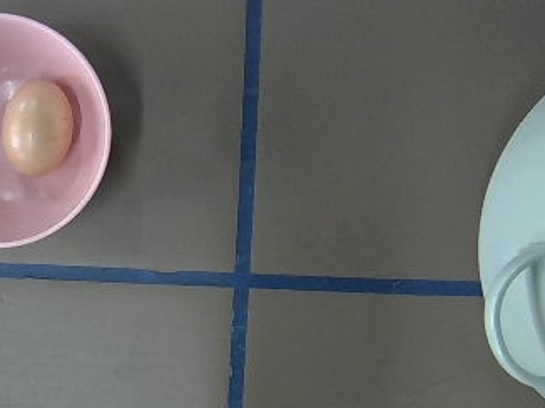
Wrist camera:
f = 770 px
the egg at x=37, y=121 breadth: 4.2 centimeters
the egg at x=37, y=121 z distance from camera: 45.9 centimeters
